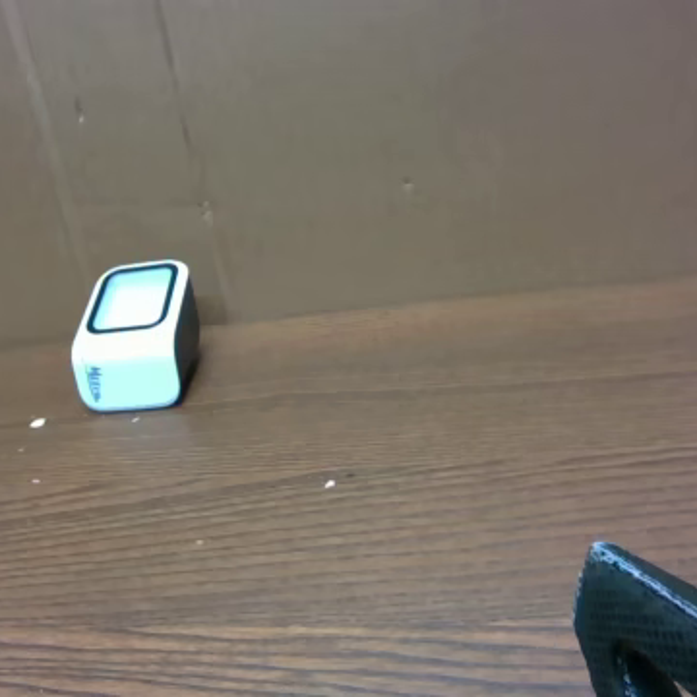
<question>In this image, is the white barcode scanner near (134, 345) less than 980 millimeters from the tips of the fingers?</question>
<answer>Yes.</answer>
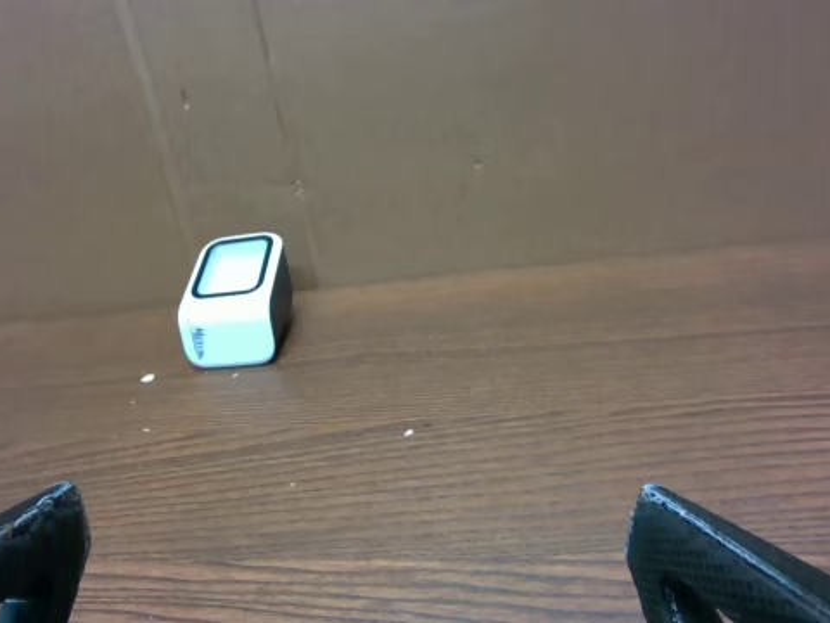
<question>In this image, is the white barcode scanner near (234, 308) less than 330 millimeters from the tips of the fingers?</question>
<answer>No.</answer>
